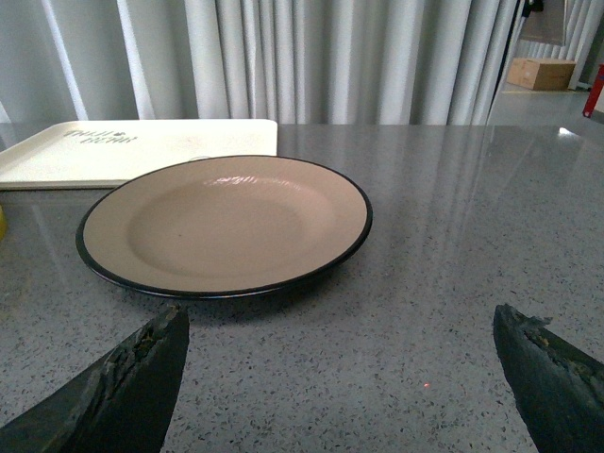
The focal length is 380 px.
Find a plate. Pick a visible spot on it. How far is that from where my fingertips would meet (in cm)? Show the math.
Where the fingertips would meet: at (331, 315), depth ≈ 10.0 cm
Plate: at (242, 226), depth ≈ 33.9 cm
Ahead = object depth − fingertip depth = 33.9 − 10.0 = 23.9 cm
Right of the fingertips ≈ -6.2 cm
Down from the fingertips ≈ -2.7 cm
Distance = √(ahead² + right² + down²) = √(23.9² + (-6.2)² + (-2.7)²) = 24.8 cm
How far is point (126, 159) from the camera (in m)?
0.532
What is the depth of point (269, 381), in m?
0.215
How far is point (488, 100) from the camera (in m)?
0.702
